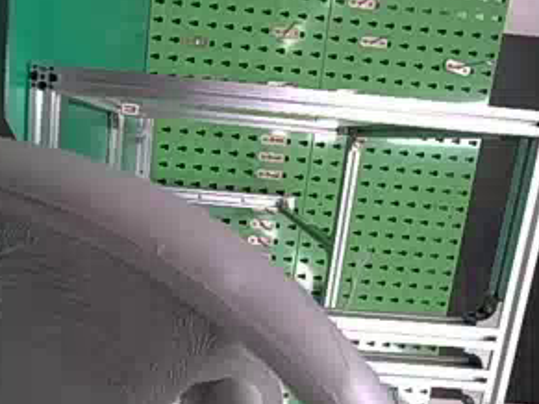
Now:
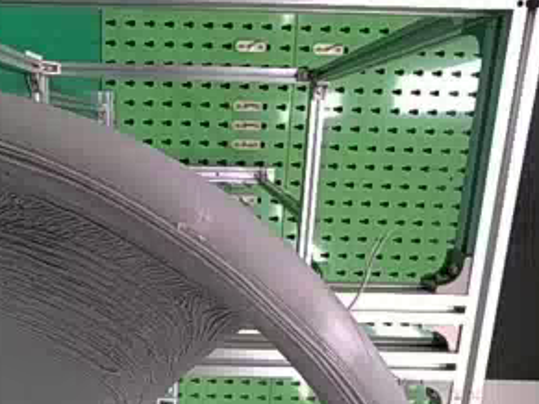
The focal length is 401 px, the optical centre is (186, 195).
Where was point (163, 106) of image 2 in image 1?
[197, 135]
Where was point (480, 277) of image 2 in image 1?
[508, 315]
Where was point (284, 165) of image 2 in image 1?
[302, 195]
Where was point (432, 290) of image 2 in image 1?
[473, 323]
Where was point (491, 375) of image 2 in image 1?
hidden
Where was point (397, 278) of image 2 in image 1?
[397, 304]
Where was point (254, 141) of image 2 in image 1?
[277, 172]
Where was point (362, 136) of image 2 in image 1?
[373, 173]
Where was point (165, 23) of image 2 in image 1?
[205, 60]
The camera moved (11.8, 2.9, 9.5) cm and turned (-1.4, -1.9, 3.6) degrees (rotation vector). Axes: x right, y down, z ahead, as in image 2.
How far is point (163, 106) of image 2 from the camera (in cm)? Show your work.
In image 1: (197, 135)
Lens distortion: small
Corrected for the turn = (197, 135) rotated by (1.4, 1.9, -3.6) degrees = (206, 124)
Shift in x = 206 − 163 = 43 px
Pixels from centre = 206 − 186 = 20 px
Depth = (focal length × move right − pixels from centre × move ahead) / shift = (401 × 11.8 − 20 × 9.5) / 43 = (4731.8 − 190) / 43 = 4541.8 / 43 = 105.6 cm
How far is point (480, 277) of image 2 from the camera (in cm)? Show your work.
In image 1: (508, 315)
Lens distortion: small
Corrected for the turn = (508, 315) rotated by (1.4, 1.9, -3.6) degrees = (535, 286)
Shift in x = 535 − 480 = 55 px
Pixels from centre = 535 − 186 = 349 px
Depth = (focal length × move right − pixels from centre × move ahead) / shift = (401 × 11.8 − 349 × 9.5) / 55 = (4731.8 − 3315.5) / 55 = 1416.3 / 55 = 25.8 cm
